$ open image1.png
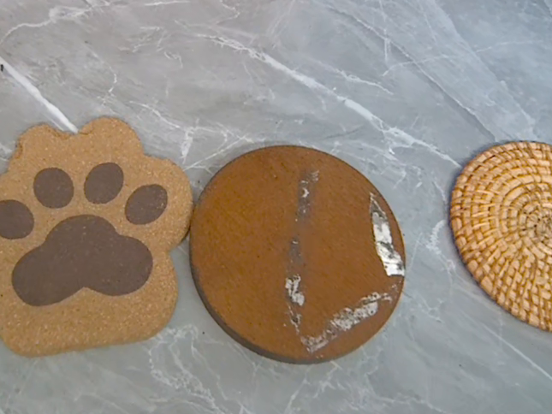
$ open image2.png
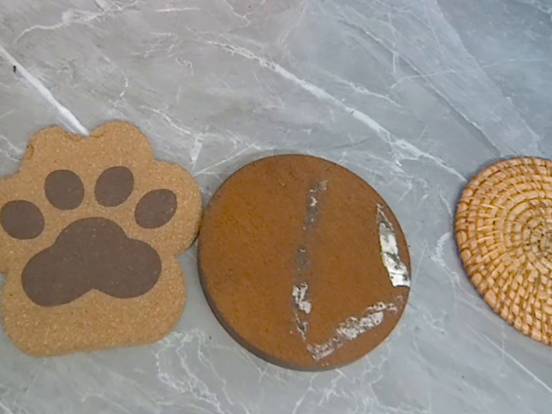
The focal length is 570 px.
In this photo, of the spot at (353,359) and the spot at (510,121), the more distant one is the spot at (510,121).
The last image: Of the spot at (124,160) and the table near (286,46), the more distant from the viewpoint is the table near (286,46).
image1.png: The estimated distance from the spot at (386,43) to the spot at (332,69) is 43 mm.
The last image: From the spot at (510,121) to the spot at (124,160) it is 239 mm.
